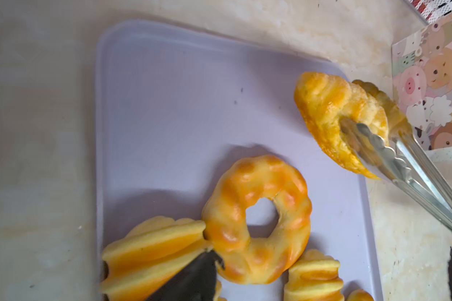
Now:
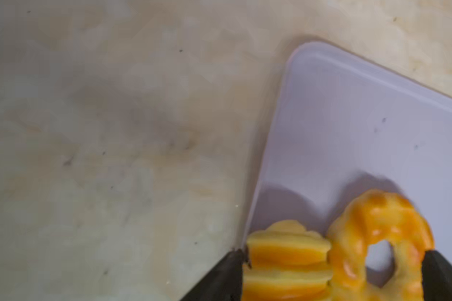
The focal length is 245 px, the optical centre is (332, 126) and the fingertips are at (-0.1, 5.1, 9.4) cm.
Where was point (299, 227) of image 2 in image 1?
[165, 220]
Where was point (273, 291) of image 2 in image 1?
[145, 289]
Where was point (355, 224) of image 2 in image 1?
[228, 195]
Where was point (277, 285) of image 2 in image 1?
[147, 282]
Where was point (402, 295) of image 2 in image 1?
[285, 235]
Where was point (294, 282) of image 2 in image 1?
[166, 271]
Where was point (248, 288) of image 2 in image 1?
[115, 299]
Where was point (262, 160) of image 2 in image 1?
[97, 170]
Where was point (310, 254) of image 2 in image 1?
[181, 240]
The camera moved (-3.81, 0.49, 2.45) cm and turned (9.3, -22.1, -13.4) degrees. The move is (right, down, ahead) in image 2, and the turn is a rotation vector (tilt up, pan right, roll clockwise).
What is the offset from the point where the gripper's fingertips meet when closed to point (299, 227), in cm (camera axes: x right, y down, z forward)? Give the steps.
In image 1: (165, 220)
Lens distortion: small
Without the rotation = (165, 220) rotated by (-9.3, 22.1, 13.4) degrees = (255, 220)
Disparity in x = 255 - 299 = -44 px
Pixels from centre = 255 - 332 = -77 px
Depth = (focal length × move right - pixels from centre × move ahead) / disparity = (245 × (-3.81) - (-77) × 2.45) / (-44) = (-933.45 - (-188.65)) / (-44) = -744.8 / (-44) = 16.9 cm
Right of the camera ≈ -2.3 cm
Down from the camera ≈ 6.5 cm
Offset = (right, down, depth) - fingertips = (-2.3, 6.5, 16.9) - (-0.1, 5.1, 9.4) = (-2.2, 1.4, 7.5) cm
Between the fingers? no
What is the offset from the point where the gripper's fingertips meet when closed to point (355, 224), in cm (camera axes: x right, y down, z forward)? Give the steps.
In image 1: (228, 195)
Lens distortion: small
Without the rotation = (228, 195) rotated by (-9.3, 22.1, 13.4) degrees = (308, 217)
Disparity in x = 308 - 355 = -47 px
Pixels from centre = 308 - 332 = -24 px
Depth = (focal length × move right - pixels from centre × move ahead) / disparity = (245 × (-3.81) - (-24) × 2.45) / (-47) = (-933.45 - (-58.8)) / (-47) = -874.65 / (-47) = 18.6 cm
Right of the camera ≈ 1.8 cm
Down from the camera ≈ 6.9 cm
Offset = (right, down, depth) - fingertips = (1.8, 6.9, 18.6) - (-0.1, 5.1, 9.4) = (1.9, 1.8, 9.2) cm
Between the fingers? no
